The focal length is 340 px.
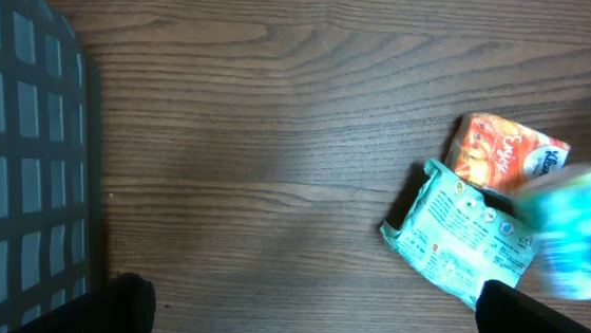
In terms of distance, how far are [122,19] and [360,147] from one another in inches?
8.20

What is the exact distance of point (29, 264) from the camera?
167mm

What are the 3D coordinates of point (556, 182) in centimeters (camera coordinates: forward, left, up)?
(21.2, -17.0, -1.0)

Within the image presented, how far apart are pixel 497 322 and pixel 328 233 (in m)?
0.187

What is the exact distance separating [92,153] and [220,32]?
0.424 ft

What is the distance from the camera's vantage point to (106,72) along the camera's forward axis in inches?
10.66

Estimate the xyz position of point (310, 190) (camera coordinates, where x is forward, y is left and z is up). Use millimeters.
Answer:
(268, -12, -19)

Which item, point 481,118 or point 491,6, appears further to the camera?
point 491,6

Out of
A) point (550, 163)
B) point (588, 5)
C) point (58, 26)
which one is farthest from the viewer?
point (588, 5)

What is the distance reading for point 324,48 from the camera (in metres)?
0.270

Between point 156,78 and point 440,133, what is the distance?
0.226 metres

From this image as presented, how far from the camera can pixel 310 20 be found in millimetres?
270

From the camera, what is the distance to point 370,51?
26.9 cm

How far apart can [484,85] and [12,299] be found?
0.324 m

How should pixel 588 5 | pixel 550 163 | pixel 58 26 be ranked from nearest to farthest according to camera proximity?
pixel 58 26 < pixel 550 163 < pixel 588 5

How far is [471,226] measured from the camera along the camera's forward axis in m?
0.237

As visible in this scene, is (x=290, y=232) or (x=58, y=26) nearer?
(x=58, y=26)

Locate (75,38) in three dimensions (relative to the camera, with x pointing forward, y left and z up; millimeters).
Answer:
(223, 139, 81)

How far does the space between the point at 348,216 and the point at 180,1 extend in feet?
0.694

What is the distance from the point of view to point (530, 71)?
26.8 centimetres

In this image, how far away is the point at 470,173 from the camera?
0.792 feet

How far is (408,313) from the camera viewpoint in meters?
0.266

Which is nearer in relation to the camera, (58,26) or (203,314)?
(58,26)
